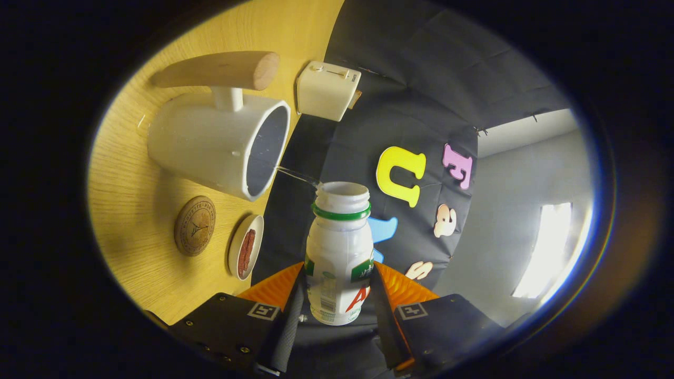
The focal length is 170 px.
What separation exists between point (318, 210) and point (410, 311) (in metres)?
0.09

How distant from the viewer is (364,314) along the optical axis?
2.772 feet

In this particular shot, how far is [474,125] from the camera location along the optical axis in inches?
43.36

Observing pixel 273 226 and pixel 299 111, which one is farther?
pixel 273 226

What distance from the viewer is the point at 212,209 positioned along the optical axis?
22.4 cm

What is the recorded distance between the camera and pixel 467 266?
131.1cm

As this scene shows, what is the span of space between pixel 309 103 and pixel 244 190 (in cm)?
52.8

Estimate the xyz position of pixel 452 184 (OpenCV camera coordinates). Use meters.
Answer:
(0.799, -0.096, 1.054)

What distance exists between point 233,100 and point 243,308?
12.9 cm

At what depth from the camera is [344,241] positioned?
10.4 centimetres

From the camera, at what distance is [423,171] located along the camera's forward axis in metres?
0.97

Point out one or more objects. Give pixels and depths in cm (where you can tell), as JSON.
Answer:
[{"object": "bright window", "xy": [547, 247]}, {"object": "white bottle", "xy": [339, 252], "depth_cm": 10.4}, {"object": "desk", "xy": [132, 221]}]

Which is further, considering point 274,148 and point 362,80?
point 362,80

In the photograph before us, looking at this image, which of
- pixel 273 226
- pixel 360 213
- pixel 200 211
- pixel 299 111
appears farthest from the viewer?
pixel 273 226

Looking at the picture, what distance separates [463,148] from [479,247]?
3.799 ft

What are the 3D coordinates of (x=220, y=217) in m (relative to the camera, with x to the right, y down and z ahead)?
(-0.226, 0.046, 0.266)

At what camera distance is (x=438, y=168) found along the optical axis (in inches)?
39.97

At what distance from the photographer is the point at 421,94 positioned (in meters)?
0.98
